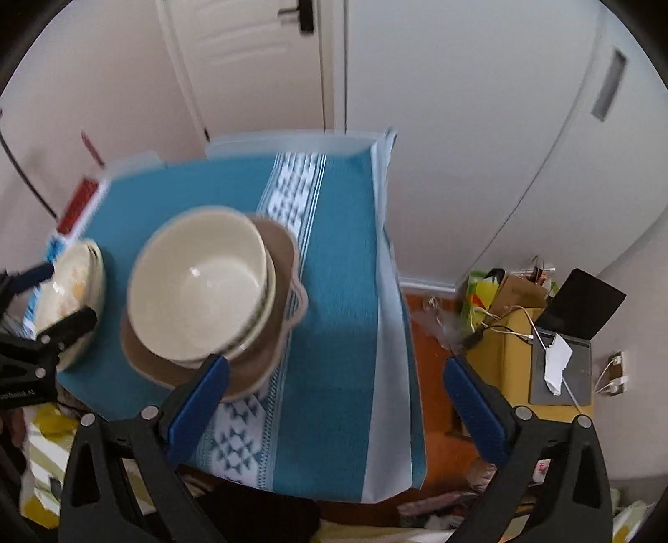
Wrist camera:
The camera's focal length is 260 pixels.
Query: how much deeper in the frame is the spot at pixel [208, 167] than the spot at pixel [124, 303]
Result: 7.7 cm
Query: Is it more than 100 cm from the camera to the spot at pixel [463, 335]? True or false?
Result: False
Query: For this image, determine the depth of the spot at pixel [186, 280].
Result: 17.4 cm
